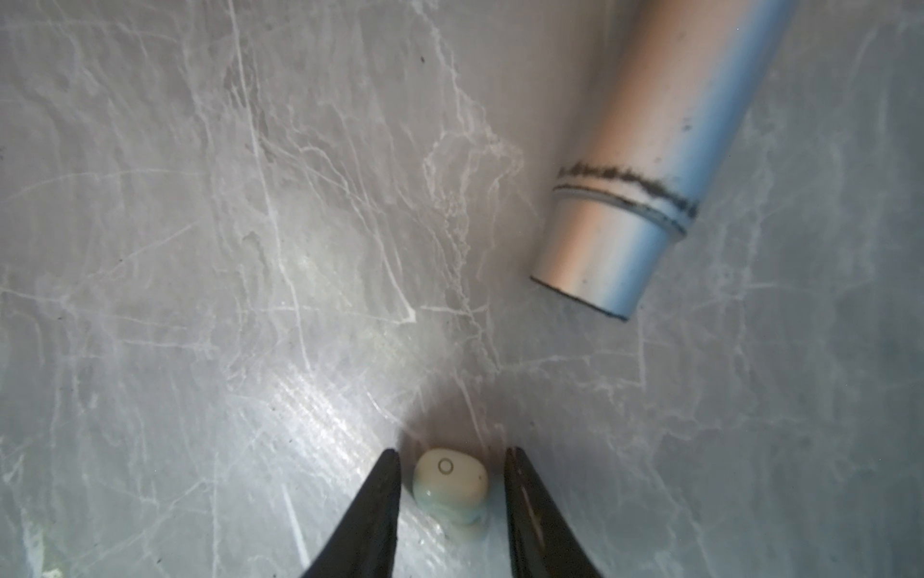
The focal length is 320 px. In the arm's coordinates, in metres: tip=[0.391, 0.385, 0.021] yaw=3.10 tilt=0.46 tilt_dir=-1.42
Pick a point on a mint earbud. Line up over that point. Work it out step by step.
Mint earbud: pixel (450, 483)
Spot straight below the gripper: (447, 464)
Offset right in the image ≈ 0.001 m
Offset up in the image ≈ -0.002 m
Image right, in the arm's axes = (cos(yaw), sin(yaw)) = (cos(3.10), sin(3.10)) = (-0.999, 0.042)
Image up, in the arm's axes = (-sin(yaw), cos(yaw)) = (-0.042, -0.999)
Move = offset right × image right + offset up × image up = 0.001 × (-0.999, 0.042) + (-0.002) × (-0.042, -0.999) = (-0.001, 0.002) m
Goal = tip + move = (0.391, 0.385) + (-0.001, 0.002) = (0.390, 0.387) m
Length of the move = √((-0.001)² + 0.002²) = 0.002 m
Lined up to begin with (within 0.02 m)? 0.002 < 0.02, so yes
